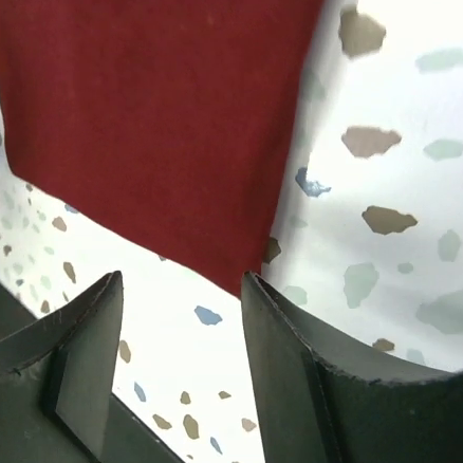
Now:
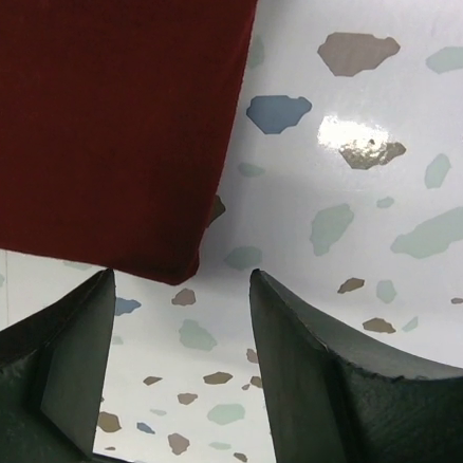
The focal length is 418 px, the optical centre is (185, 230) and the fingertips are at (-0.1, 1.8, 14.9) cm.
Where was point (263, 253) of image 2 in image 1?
[308, 295]
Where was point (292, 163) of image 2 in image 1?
[327, 221]
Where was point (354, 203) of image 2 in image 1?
[378, 264]
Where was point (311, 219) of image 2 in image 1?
[343, 272]
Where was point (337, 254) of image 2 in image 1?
[367, 310]
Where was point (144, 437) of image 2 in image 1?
[215, 454]
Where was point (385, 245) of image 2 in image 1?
[410, 312]
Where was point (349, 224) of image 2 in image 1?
[375, 283]
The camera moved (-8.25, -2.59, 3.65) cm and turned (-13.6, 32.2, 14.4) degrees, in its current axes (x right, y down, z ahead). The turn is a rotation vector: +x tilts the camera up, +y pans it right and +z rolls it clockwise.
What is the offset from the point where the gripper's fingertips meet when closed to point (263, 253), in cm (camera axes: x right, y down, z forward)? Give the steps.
In image 1: (308, 295)
Lens distortion: small
With the camera's turn undone = (308, 295) rotated by (13.6, -32.2, -14.4) degrees = (68, 191)
Parallax in x = 68 − 263 = -195 px
Pixels from centre = 68 − 185 = -117 px
Depth = (focal length × move right − pixels from centre × move ahead) ÷ parallax = (418 × (-8.25) − (-117) × 3.65) ÷ (-195) = (-3448.5 − (-427.05)) ÷ (-195) = -3021.45 ÷ (-195) = 15.5 cm
Right of the camera = (x − centre x) × depth ÷ focal length = (263 − 185) × 15.5 ÷ 418 = 2.9 cm
Down from the camera = (y − centre y) × depth ÷ focal length = (253 − 230) × 15.5 ÷ 418 = 0.9 cm
Offset = (right, down, depth) − fingertips = (2.9, 0.9, 15.5) − (-0.1, 1.8, 14.9) = (3.0, -0.9, 0.6) cm
Would closing now pinch that exact spot? maybe
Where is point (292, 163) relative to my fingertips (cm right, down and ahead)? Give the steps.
In image 1: (327, 221)
Lens distortion: small
With the camera's turn undone = (327, 221) rotated by (13.6, -32.2, -14.4) degrees = (67, 113)
Parallax in x = 67 − 292 = -225 px
Pixels from centre = 67 − 185 = -118 px
Depth = (focal length × move right − pixels from centre × move ahead) ÷ parallax = (418 × (-8.25) − (-118) × 3.65) ÷ (-225) = (-3448.5 − (-430.7)) ÷ (-225) = -3017.8 ÷ (-225) = 13.4 cm
Right of the camera = (x − centre x) × depth ÷ focal length = (292 − 185) × 13.4 ÷ 418 = 3.4 cm
Down from the camera = (y − centre y) × depth ÷ focal length = (163 − 230) × 13.4 ÷ 418 = -2.1 cm
Offset = (right, down, depth) − fingertips = (3.4, -2.1, 13.4) − (-0.1, 1.8, 14.9) = (3.5, -3.9, -1.5) cm
Would closing now pinch that exact spot? no
